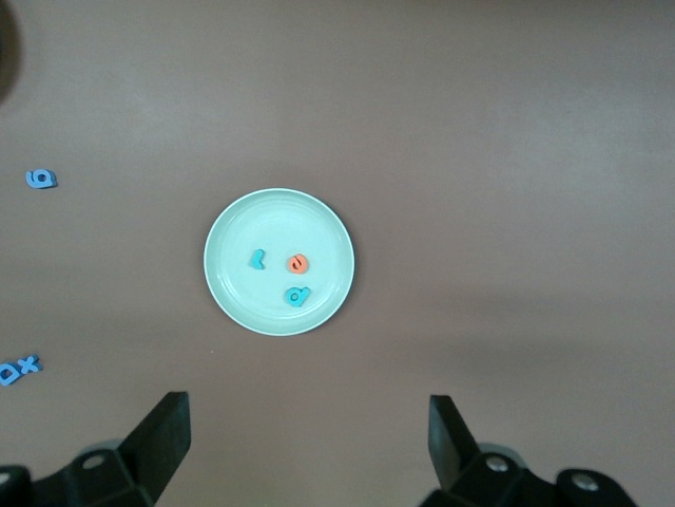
the spot at [222, 233] z-depth: 542 mm.
camera depth of the spot at [415, 308]: 575 mm.
the spot at [248, 274] camera range: 562 mm.
the spot at [264, 466] z distance from camera: 613 mm.
the spot at [581, 362] observed depth: 587 mm.
the spot at [644, 165] depth from viewpoint: 544 mm.
